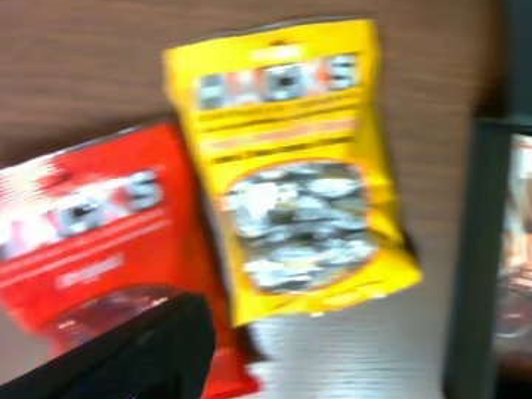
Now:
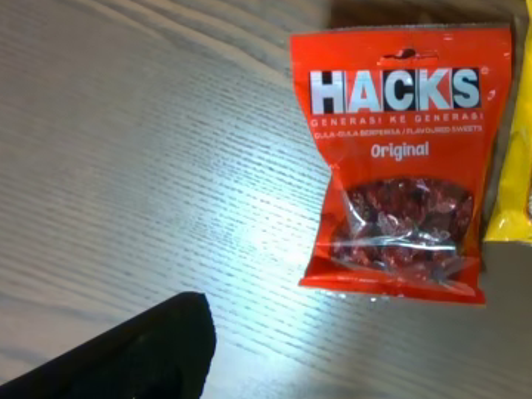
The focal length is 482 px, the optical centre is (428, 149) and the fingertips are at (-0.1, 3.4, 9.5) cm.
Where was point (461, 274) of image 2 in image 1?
[213, 371]
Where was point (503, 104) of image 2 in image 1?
[191, 191]
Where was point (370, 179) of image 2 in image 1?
[65, 310]
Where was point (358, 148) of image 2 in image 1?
[42, 285]
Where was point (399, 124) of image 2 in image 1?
[81, 247]
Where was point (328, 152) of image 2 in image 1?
[11, 299]
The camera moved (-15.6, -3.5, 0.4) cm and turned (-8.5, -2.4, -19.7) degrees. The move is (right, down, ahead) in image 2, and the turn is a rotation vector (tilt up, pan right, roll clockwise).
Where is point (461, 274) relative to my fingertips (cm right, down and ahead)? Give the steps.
In image 1: (213, 371)
Lens distortion: small
Without the rotation = (213, 371) rotated by (8.5, 2.4, 19.7) degrees = (199, 212)
Parallax in x = 199 − 461 = -262 px
Pixels from centre = 199 − 428 = -229 px
Depth = (focal length × move right − pixels from centre × move ahead) / parallax = (482 × (-15.6) − (-229) × 0.4) / (-262) = (-7519.2 − (-91.6)) / (-262) = -7427.6 / (-262) = 28.3 cm
Right of the camera = (x − centre x) × depth / focal length = (461 − 428) × 28.3 / 482 = 1.9 cm
Down from the camera = (y − centre y) × depth / focal length = (274 − 149) × 28.3 / 482 = 7.3 cm
From the fingertips = (right, down, depth) − fingertips = (1.9, 7.3, 28.3) − (-0.1, 3.4, 9.5) = (2.0, 3.9, 18.8) cm
Between the fingers? no
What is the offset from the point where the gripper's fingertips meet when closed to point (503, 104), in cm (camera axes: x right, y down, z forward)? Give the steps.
In image 1: (191, 191)
Lens distortion: small
Without the rotation = (191, 191) rotated by (8.5, 2.4, 19.7) degrees = (225, 42)
Parallax in x = 225 − 503 = -278 px
Pixels from centre = 225 − 428 = -203 px
Depth = (focal length × move right − pixels from centre × move ahead) / parallax = (482 × (-15.6) − (-203) × 0.4) / (-278) = (-7519.2 − (-81.2)) / (-278) = -7438 / (-278) = 26.8 cm
Right of the camera = (x − centre x) × depth / focal length = (503 − 428) × 26.8 / 482 = 4.2 cm
Down from the camera = (y − centre y) × depth / focal length = (104 − 149) × 26.8 / 482 = -2.5 cm
From the fingertips = (right, down, depth) − fingertips = (4.2, -2.5, 26.8) − (-0.1, 3.4, 9.5) = (4.3, -5.9, 17.3) cm
Between the fingers? no
